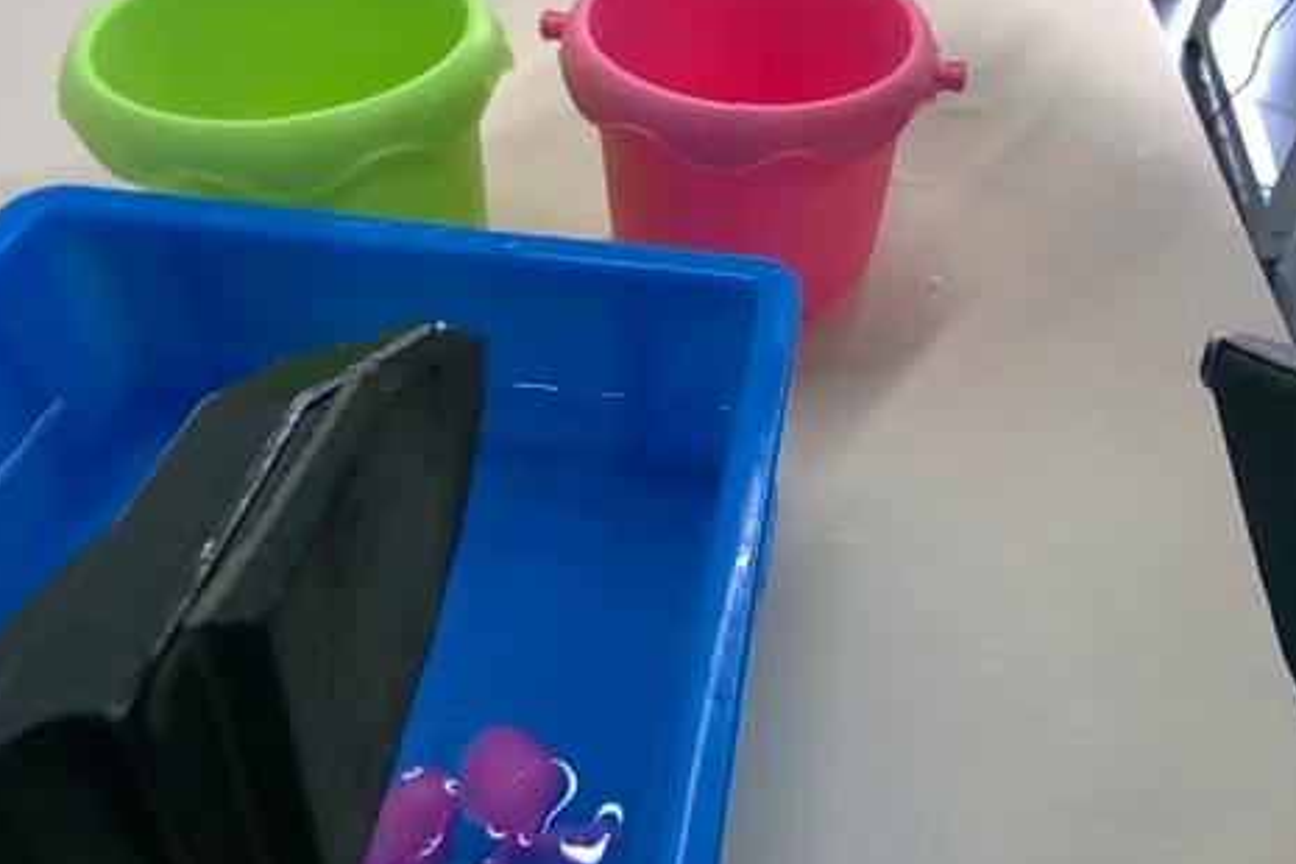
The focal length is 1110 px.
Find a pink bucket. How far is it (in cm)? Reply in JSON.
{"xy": [748, 76], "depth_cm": 40.3}
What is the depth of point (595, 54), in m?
0.34
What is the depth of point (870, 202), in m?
0.36
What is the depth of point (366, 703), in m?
0.07
